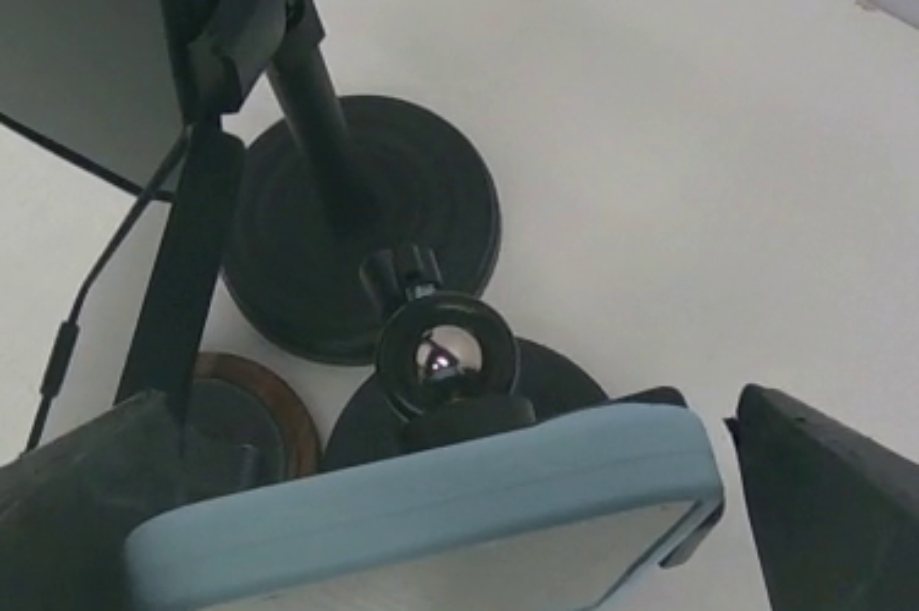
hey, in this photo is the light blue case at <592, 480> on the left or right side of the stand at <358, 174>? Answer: Right.
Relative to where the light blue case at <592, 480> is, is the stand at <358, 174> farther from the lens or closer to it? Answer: Farther.
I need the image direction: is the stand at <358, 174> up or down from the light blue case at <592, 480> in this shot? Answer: Up.
